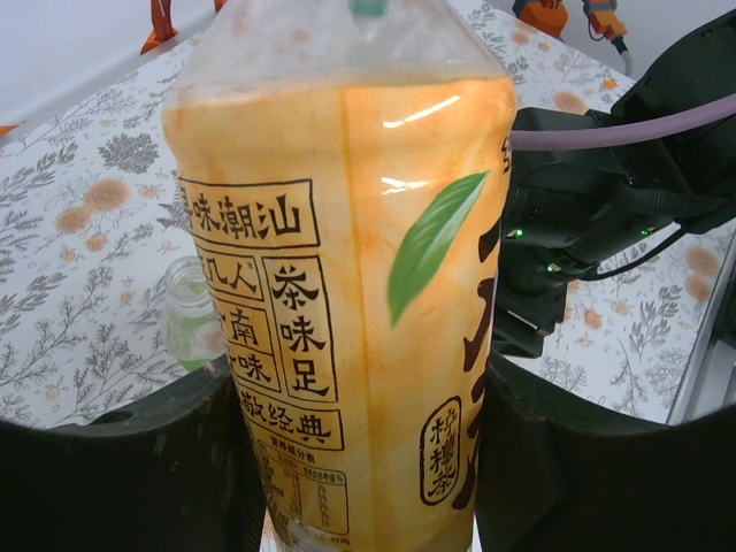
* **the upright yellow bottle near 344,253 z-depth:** 72 millimeters
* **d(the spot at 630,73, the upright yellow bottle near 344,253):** 845 millimeters
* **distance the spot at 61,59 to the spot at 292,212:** 614 millimeters
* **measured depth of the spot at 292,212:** 70 millimeters
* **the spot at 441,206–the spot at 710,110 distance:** 184 millimeters
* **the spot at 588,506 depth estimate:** 62 millimeters
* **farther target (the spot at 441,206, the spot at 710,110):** The spot at 710,110
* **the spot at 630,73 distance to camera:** 719 millimeters
